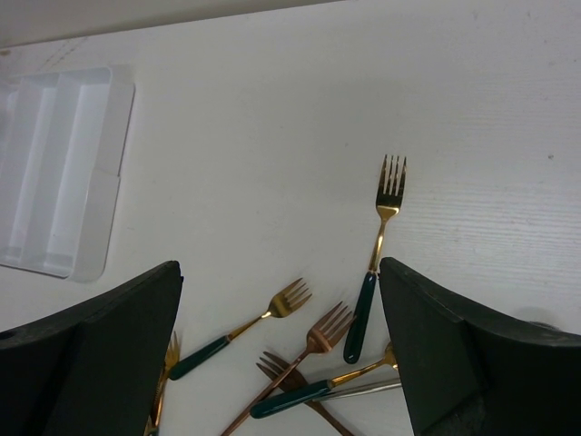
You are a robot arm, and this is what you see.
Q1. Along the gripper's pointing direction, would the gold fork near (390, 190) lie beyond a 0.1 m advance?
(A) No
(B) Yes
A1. (B) Yes

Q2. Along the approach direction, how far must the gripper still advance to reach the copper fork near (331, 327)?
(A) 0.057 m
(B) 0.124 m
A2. (A) 0.057 m

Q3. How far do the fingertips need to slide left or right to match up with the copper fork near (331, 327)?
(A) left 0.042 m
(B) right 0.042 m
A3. (B) right 0.042 m

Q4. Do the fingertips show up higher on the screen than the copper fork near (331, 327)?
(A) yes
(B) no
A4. (A) yes

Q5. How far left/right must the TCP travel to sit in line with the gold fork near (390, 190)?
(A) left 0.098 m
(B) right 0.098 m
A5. (B) right 0.098 m

